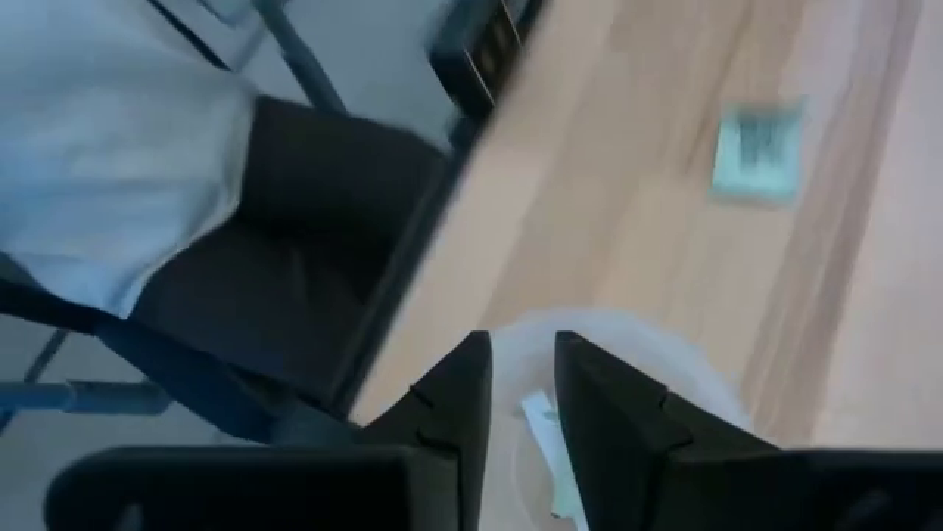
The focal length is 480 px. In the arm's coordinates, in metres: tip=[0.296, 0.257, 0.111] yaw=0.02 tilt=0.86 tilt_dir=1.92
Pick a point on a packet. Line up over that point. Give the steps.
Packet: at (544, 428)
Going straight down, the gripper lands at: (591, 415)
Offset right in the picture ≈ -0.020 m
Offset up in the picture ≈ -0.005 m
Picture right, in the arm's axes = (cos(yaw), sin(yaw)) = (cos(0.02), sin(0.02)) = (1.000, 0.020)
Picture up, in the arm's axes = (-sin(yaw), cos(yaw)) = (-0.020, 1.000)
Move = offset right × picture right + offset up × picture up = -0.020 × (1.000, 0.020) + (-0.005) × (-0.020, 1.000) = (-0.020, -0.005) m
New position = tip + move = (0.296, 0.257) + (-0.020, -0.005) = (0.276, 0.252) m
Distance to move = √((-0.020)² + (-0.005)²) = 0.021 m
Lined up already (within 0.02 m)? 0.021 ≥ 0.02, so no
